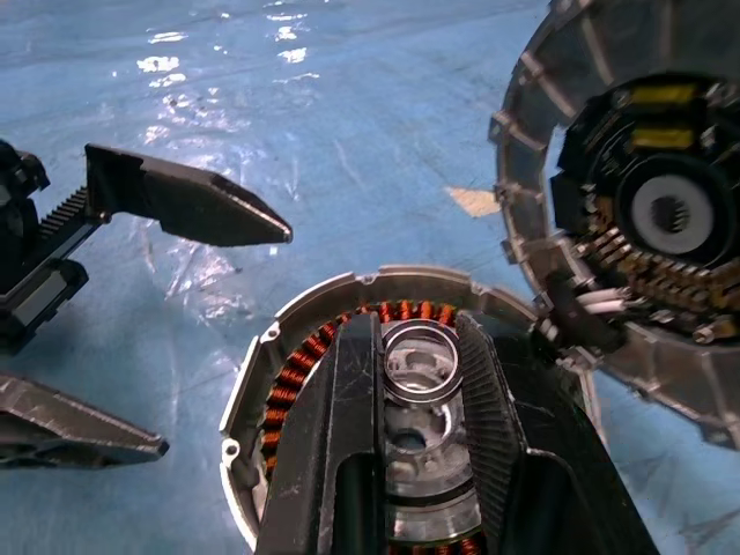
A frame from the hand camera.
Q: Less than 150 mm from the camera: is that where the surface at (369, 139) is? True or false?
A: False
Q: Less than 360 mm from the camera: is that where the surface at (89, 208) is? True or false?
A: True
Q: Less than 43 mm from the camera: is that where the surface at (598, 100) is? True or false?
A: False
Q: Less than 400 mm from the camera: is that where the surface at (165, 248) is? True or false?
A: True
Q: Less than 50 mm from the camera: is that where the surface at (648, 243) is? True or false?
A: False
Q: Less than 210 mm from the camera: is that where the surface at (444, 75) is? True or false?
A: False
